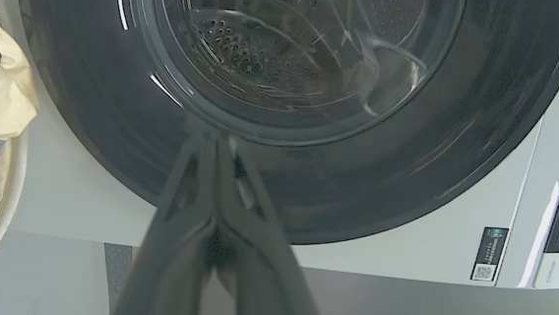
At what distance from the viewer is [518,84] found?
1.439ft

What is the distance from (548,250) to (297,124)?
313 millimetres

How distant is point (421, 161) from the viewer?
471 millimetres

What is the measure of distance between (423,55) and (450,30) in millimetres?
33

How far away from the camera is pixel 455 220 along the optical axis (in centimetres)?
53.5

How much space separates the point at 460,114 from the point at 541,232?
194 millimetres

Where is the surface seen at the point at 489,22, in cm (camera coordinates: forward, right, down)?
(43.2, 18.4, -11.8)

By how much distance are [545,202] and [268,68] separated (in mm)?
323

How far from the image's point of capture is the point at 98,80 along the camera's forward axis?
1.434 ft

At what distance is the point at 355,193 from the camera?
48.6cm

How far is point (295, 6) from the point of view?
46.8 centimetres

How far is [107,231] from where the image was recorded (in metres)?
0.550

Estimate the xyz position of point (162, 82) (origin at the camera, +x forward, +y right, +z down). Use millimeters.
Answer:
(472, -115, -73)

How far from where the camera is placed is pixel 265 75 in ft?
1.594

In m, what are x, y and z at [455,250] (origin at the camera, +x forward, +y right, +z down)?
(0.551, 0.185, 0.098)

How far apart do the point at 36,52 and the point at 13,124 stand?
0.069m

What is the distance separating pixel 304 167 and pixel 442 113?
5.37 inches

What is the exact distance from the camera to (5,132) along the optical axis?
0.403 metres
